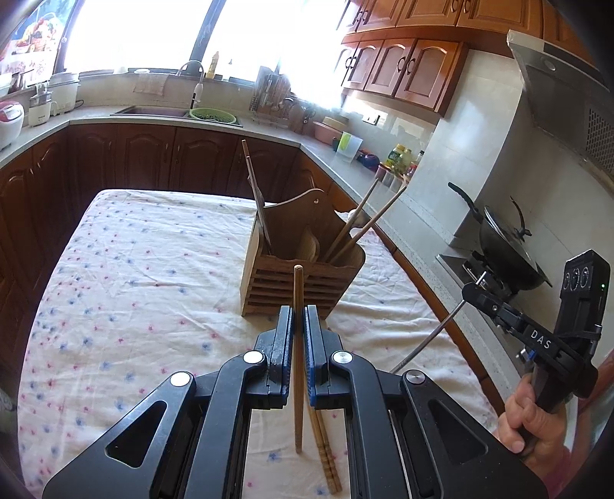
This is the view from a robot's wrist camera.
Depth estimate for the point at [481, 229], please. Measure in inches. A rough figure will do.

23 inches

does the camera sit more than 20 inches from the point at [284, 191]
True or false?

true

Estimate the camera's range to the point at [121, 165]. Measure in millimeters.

1001 millimeters

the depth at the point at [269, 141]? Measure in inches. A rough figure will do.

48 inches

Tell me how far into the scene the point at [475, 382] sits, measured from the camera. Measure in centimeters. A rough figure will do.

34 centimeters

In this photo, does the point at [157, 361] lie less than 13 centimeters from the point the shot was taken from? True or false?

false

